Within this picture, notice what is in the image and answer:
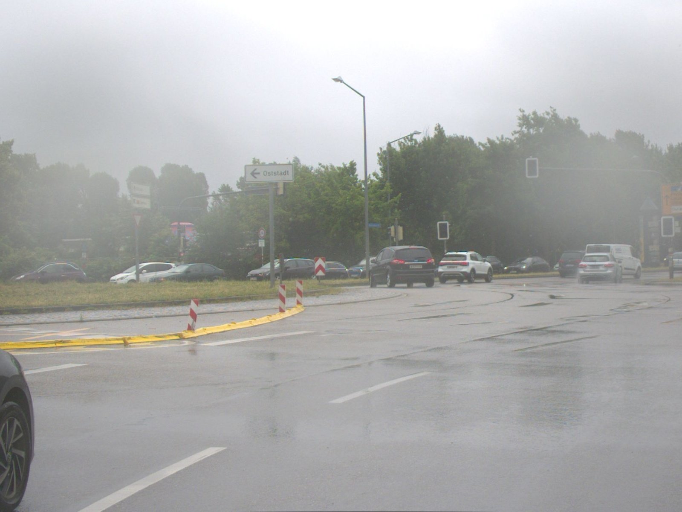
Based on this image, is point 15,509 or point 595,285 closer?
point 15,509

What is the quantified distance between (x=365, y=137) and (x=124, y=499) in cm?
2882

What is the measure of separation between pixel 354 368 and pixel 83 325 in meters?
5.02

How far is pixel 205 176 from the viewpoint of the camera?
121 feet

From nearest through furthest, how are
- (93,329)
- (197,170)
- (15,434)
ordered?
(15,434) < (93,329) < (197,170)

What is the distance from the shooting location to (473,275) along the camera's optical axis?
7168 cm

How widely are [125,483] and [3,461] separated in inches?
57.0

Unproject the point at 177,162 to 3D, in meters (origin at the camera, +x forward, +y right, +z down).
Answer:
(36.79, -4.12, -2.34)

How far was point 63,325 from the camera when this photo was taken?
24.4 metres

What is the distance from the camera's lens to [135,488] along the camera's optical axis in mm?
9072

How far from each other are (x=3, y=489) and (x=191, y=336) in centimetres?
1342

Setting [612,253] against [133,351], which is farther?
[612,253]

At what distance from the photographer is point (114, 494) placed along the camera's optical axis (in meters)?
8.68

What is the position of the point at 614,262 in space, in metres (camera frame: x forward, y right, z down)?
(66.06, 12.40, 0.29)

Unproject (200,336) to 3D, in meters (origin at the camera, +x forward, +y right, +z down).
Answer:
(21.55, -2.07, 1.18)

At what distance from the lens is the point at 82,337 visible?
2164 cm

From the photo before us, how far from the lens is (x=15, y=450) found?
309 inches

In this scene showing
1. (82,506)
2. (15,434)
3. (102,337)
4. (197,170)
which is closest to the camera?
(15,434)

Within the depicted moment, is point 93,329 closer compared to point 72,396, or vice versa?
point 72,396

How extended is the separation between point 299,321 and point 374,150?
11204 mm

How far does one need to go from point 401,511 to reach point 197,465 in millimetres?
2079

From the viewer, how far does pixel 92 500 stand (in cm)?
851

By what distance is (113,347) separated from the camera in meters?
20.0
